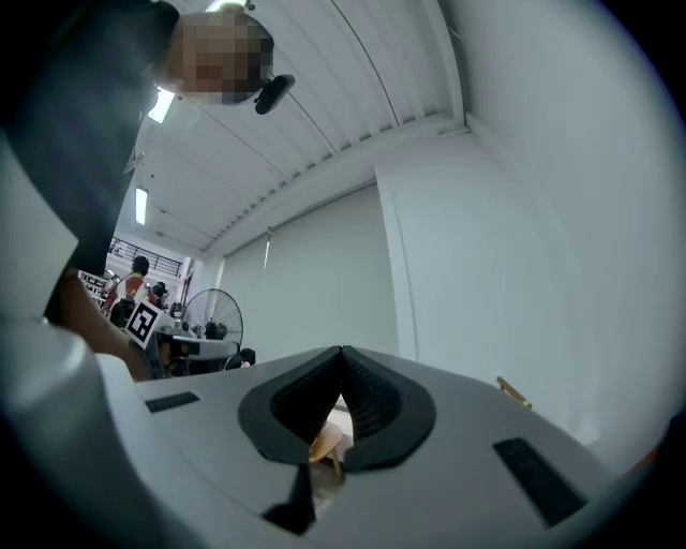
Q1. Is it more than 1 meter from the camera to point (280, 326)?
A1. Yes.

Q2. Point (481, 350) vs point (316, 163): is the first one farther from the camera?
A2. No.

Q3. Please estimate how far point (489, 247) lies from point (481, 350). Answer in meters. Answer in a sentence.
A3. The real-world distance between point (489, 247) and point (481, 350) is approximately 0.55 meters.

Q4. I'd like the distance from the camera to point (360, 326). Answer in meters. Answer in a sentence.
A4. Point (360, 326) has a depth from the camera of 1.17 meters.

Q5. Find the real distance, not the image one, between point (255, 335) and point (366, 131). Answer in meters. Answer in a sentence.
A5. A straight line from point (255, 335) to point (366, 131) would be 2.57 meters long.

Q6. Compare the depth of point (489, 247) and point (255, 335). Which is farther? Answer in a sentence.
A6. Comparing how far point (489, 247) and point (255, 335) are from the camera, the farther is point (255, 335).

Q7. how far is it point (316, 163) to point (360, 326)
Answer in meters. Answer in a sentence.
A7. A straight line from point (316, 163) to point (360, 326) would be 1.74 meters long.

